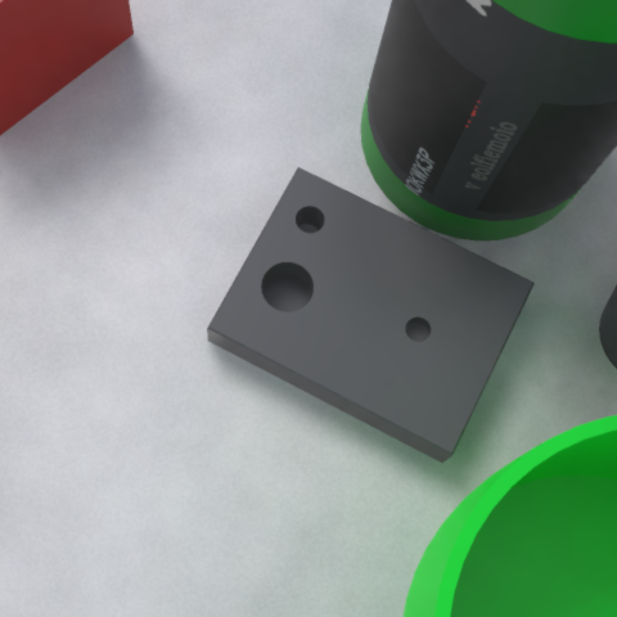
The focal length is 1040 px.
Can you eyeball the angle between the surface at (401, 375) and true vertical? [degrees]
90 degrees.

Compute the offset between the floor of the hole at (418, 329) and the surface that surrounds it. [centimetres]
0.4 cm.

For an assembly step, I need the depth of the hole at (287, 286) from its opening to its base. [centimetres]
0.9 cm.

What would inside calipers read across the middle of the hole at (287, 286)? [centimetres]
1.3 cm.

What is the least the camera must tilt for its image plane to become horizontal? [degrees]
17 degrees.

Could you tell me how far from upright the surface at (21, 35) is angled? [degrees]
0 degrees.

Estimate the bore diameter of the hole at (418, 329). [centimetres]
0.6 cm.

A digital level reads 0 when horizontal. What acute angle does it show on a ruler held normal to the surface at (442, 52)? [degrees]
0 degrees.

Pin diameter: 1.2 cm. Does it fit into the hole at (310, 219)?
Nope.

